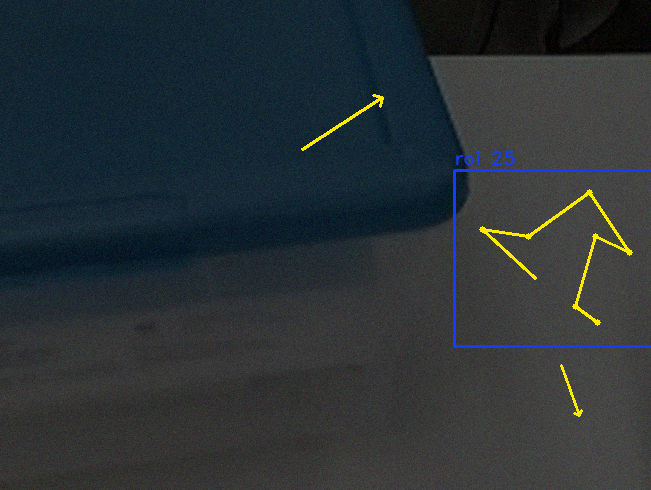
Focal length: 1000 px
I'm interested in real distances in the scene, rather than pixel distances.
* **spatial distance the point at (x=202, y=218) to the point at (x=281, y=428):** 16.4cm
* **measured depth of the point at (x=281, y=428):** 47.6cm
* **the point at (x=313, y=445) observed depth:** 49.9cm
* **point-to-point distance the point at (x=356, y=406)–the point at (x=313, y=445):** 4.0cm
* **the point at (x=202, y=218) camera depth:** 34.4cm
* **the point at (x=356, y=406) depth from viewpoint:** 47.4cm
